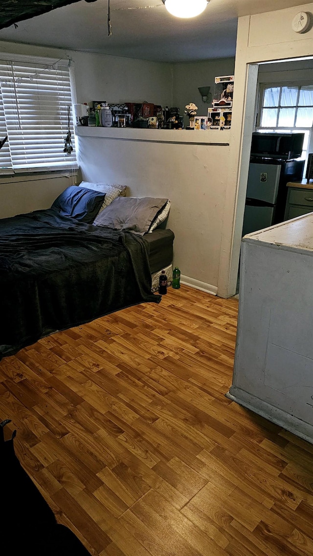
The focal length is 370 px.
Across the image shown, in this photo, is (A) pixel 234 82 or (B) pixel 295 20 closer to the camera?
(B) pixel 295 20

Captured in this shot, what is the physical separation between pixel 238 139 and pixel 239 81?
0.42 m

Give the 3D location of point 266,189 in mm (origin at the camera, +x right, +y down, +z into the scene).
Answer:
(1260, -1016, 4211)

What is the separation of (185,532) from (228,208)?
2436mm

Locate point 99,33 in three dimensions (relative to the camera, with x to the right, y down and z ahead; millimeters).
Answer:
(-514, -2201, 3311)

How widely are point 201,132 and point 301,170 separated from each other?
71.0 inches

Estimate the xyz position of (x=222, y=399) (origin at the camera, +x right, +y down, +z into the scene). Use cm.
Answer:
(39, 71, 216)

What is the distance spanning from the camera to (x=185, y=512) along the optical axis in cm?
151

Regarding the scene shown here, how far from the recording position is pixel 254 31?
2689 mm

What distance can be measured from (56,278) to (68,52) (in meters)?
2.79

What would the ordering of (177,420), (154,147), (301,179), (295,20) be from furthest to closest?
(301,179) → (154,147) → (295,20) → (177,420)

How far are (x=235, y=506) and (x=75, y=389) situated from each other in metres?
1.11

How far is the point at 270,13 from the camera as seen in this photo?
8.41 feet

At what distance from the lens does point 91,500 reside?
5.12ft

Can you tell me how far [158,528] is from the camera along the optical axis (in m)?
1.45

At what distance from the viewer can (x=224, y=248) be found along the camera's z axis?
3.32m

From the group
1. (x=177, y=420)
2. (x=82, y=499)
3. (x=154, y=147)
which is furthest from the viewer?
(x=154, y=147)

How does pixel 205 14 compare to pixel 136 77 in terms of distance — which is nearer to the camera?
pixel 205 14

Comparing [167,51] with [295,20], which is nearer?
[295,20]

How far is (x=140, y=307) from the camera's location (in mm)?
3281

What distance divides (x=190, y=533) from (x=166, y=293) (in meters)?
2.29

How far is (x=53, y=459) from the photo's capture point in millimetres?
1756

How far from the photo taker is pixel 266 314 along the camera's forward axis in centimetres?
187
